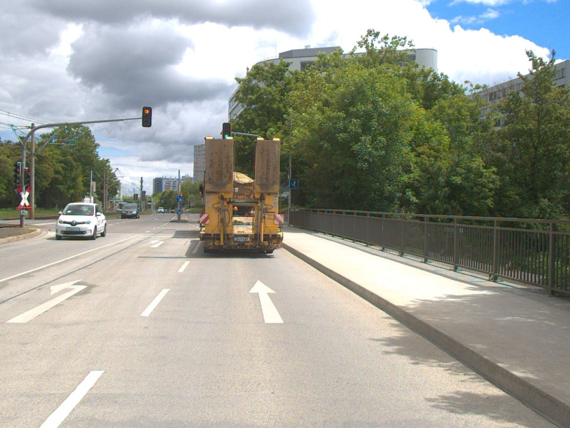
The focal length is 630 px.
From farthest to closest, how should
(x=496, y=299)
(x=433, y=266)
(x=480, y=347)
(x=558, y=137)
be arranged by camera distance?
1. (x=558, y=137)
2. (x=433, y=266)
3. (x=496, y=299)
4. (x=480, y=347)

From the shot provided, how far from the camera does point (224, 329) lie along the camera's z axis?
7995mm

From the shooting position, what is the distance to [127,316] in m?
8.83

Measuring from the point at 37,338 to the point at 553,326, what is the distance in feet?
20.2

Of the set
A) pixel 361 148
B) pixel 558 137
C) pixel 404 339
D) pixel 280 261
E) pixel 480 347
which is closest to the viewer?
pixel 480 347

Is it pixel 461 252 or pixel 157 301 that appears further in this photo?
pixel 461 252

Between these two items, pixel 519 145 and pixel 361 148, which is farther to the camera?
pixel 519 145

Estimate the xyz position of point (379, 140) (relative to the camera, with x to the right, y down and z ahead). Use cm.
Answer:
(506, -374, 3392)

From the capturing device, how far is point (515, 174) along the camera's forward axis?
39441 mm

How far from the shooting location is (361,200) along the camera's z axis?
37.1 meters

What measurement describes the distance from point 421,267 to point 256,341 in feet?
28.4

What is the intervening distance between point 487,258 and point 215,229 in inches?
330

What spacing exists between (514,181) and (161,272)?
103ft

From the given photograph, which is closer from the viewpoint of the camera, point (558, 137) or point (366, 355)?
point (366, 355)

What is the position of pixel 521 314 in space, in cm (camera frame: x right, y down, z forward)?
(311, 126, 843)

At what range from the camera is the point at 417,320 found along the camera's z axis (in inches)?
330

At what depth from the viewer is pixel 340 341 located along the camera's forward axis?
24.2 feet

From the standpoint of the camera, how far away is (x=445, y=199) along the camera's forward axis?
123 ft

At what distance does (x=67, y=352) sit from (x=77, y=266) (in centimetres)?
972

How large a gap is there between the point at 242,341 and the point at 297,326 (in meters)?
1.20

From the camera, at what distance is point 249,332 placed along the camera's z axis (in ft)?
25.9

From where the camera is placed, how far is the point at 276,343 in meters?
7.26

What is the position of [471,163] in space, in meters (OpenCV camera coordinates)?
(11.16, -2.87, 38.28)
